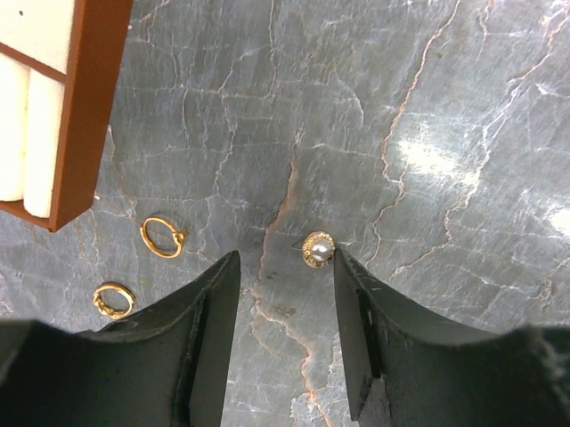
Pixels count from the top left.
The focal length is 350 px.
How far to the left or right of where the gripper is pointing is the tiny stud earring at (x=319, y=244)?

Right 14 mm.

